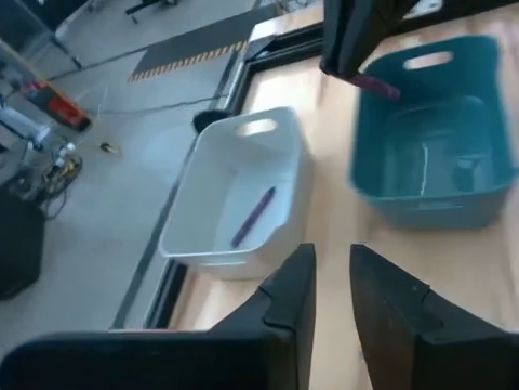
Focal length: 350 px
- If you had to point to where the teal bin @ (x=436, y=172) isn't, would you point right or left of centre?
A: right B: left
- B: left
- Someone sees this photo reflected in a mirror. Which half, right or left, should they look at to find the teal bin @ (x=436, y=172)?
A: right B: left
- B: left
